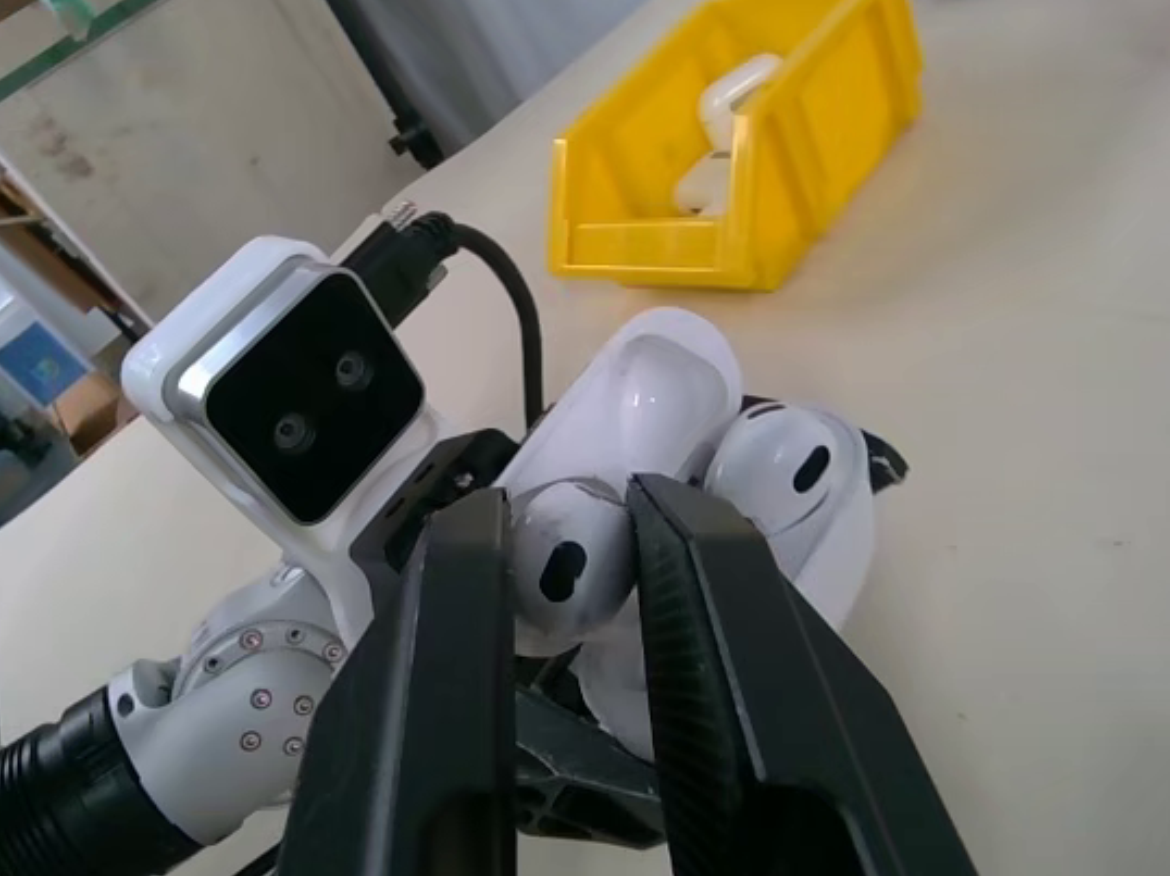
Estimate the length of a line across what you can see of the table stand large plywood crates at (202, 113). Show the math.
Real size ≈ 43.8 cm
Opposite edges: (44, 210), (340, 31)
Size in pixels = √((340 - 44)² + (210 - 31)²) = 346 px
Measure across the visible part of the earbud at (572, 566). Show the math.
Real size ≈ 1.8 cm
Opposite edges: (569, 481), (576, 642)
Size in pixels = √((576 - 569)² + (642 - 481)²) = 161 px
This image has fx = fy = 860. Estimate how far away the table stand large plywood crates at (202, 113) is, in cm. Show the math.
Depth = focal length · real size / size in pixels = 860 · 43.8 / 346 = 108.9 cm
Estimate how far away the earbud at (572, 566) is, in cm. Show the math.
Depth = focal length · real size / size in pixels = 860 · 1.8 / 161 = 9.6 cm
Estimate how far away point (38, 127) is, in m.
0.978
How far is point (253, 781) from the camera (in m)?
0.226
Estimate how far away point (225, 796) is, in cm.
22.4
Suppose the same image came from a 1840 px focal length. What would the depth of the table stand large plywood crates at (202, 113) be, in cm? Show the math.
Depth = focal length · real size / size in pixels = 1840 · 43.8 / 346 = 232.9 cm
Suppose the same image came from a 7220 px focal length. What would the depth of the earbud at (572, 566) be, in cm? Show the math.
Depth = focal length · real size / size in pixels = 7220 · 1.8 / 161 = 80.7 cm
